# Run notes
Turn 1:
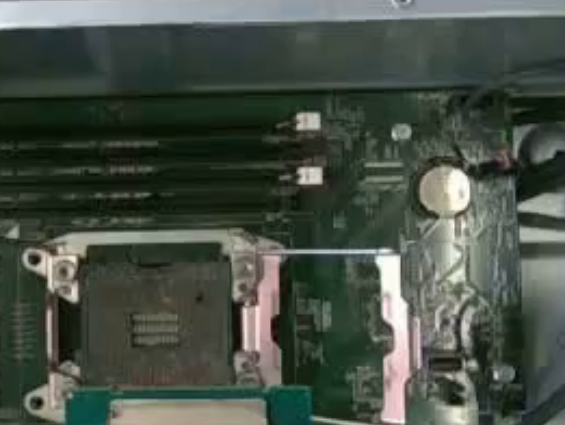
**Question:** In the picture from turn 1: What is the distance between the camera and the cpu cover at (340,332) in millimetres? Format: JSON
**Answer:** {"answer_mm": 345}

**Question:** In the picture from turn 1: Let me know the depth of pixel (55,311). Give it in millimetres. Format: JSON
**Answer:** {"answer_mm": 325}

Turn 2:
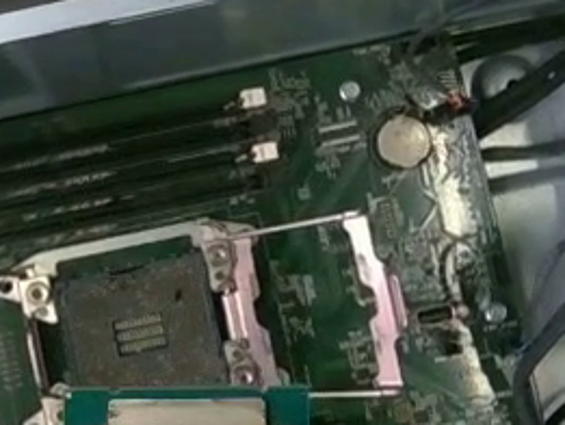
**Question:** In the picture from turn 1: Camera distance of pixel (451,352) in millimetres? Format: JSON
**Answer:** {"answer_mm": 349}

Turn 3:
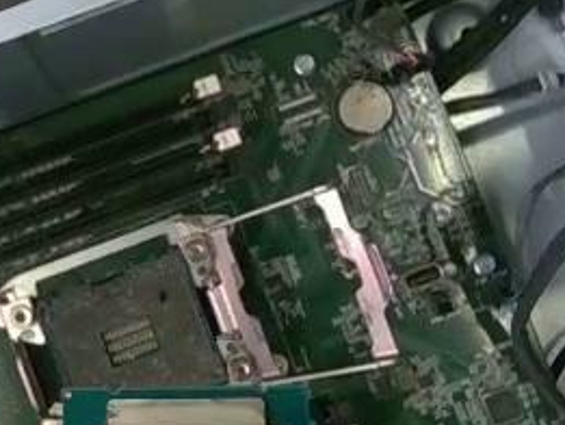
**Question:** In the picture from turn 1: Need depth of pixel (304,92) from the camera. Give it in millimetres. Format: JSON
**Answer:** {"answer_mm": 343}

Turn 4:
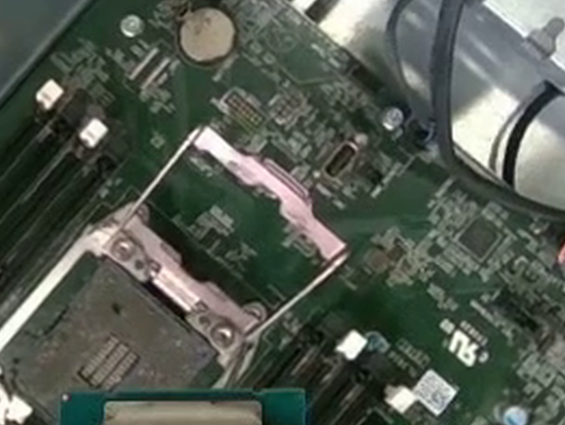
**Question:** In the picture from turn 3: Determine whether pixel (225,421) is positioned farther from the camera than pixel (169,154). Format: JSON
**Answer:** {"answer": false}

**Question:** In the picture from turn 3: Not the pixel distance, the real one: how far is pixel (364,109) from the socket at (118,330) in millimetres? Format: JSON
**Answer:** {"answer_mm": 124}

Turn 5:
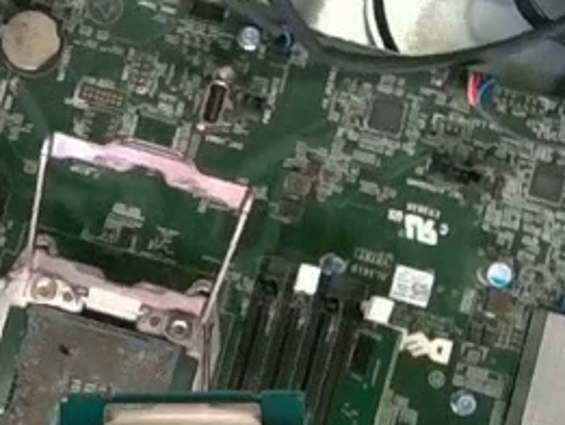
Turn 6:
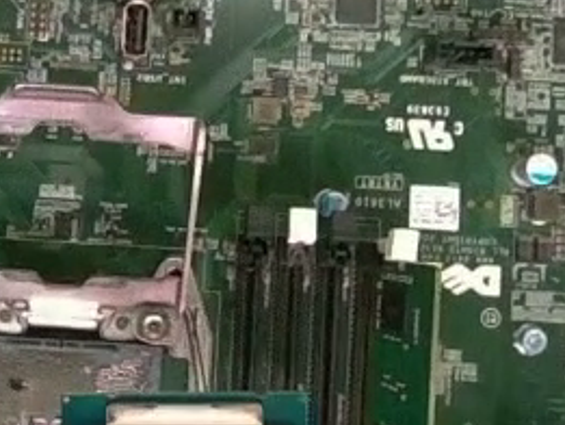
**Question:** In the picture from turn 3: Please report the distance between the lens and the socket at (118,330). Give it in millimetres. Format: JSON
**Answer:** {"answer_mm": 317}

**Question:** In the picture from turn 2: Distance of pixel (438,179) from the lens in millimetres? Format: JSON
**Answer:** {"answer_mm": 346}

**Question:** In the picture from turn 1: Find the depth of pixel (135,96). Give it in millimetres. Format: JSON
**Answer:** {"answer_mm": 334}

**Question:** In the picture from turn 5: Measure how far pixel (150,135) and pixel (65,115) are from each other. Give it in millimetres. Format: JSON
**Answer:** {"answer_mm": 29}

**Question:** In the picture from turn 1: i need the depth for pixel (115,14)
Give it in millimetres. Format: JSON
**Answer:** {"answer_mm": 189}

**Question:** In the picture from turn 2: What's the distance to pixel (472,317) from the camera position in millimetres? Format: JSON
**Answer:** {"answer_mm": 346}

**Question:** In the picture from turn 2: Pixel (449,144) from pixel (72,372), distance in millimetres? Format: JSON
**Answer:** {"answer_mm": 169}

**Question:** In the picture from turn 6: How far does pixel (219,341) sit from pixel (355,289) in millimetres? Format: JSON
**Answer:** {"answer_mm": 37}

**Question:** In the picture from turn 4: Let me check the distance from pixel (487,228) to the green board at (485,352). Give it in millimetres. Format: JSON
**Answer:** {"answer_mm": 44}

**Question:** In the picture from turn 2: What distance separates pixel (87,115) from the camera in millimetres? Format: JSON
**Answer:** {"answer_mm": 325}

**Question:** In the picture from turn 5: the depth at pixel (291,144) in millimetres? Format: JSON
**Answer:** {"answer_mm": 294}

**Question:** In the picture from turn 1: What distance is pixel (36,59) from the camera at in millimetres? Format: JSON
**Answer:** {"answer_mm": 278}

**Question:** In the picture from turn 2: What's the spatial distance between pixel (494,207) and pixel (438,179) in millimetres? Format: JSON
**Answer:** {"answer_mm": 32}

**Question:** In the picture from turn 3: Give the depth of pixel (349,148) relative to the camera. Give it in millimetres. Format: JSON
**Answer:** {"answer_mm": 335}

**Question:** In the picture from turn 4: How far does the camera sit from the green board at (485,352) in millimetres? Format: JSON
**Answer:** {"answer_mm": 326}

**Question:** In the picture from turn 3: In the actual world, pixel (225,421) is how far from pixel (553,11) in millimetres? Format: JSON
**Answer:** {"answer_mm": 260}

